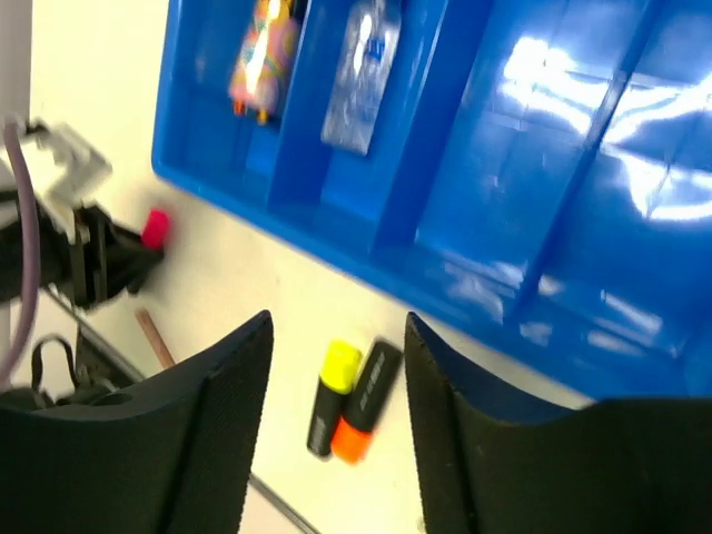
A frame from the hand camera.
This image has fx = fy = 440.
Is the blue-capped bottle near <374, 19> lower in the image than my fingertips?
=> No.
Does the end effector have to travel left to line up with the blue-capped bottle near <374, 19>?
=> No.
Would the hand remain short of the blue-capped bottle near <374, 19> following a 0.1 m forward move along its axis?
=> Yes.
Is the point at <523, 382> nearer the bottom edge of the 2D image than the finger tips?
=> Yes.
